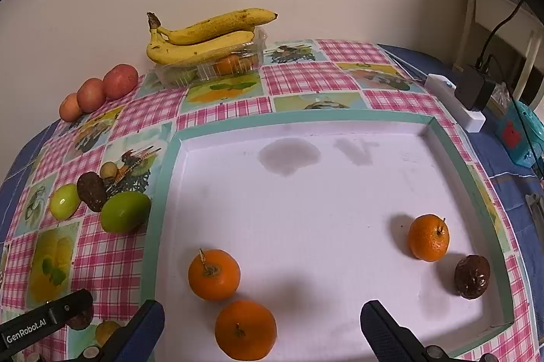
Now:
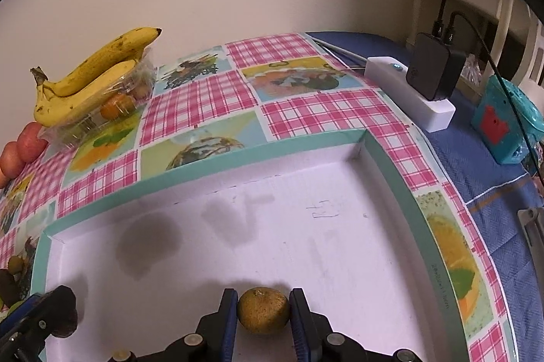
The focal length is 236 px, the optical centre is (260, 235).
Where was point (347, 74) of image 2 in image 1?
[413, 83]
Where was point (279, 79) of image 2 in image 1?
[369, 76]
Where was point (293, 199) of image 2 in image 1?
[390, 147]
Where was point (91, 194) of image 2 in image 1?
[223, 119]
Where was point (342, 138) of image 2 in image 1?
[419, 119]
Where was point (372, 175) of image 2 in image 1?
[434, 145]
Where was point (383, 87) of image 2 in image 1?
[438, 96]
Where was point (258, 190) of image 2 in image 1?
[369, 138]
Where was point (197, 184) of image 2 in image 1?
[332, 125]
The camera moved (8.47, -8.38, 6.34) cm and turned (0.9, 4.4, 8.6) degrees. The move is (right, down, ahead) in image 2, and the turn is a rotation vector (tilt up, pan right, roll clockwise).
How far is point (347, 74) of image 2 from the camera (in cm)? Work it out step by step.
Match in image 1: (413, 83)
Lens distortion: too large to triangulate
Estimated depth ≈ 21.5 cm
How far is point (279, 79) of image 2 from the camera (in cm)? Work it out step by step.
Match in image 1: (369, 76)
Lens distortion: too large to triangulate
Estimated depth ≈ 22.0 cm
